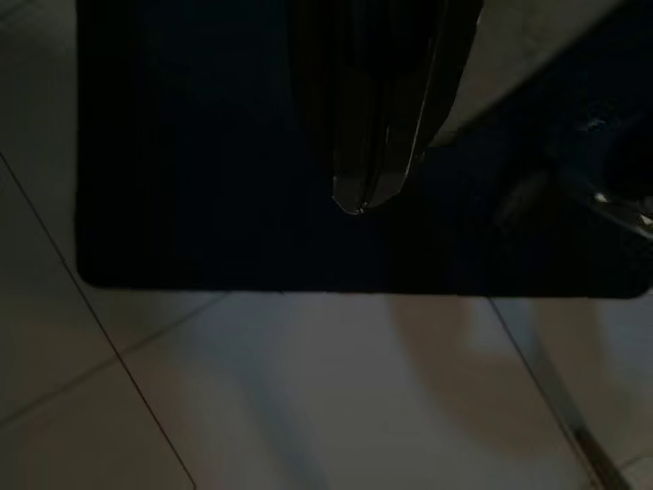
the point at <367, 175> observed depth: 8.6 cm
distance from camera to the point at <619, 468>: 64.4 cm
the point at <148, 393>–the point at <340, 137> distance: 74.4 cm
farther from camera (the point at <353, 198> vs the point at <588, 419>): the point at <588, 419>
further back: the point at <367, 132> or the point at <148, 393>: the point at <148, 393>
the point at <340, 137> distance to camera: 7.6 cm
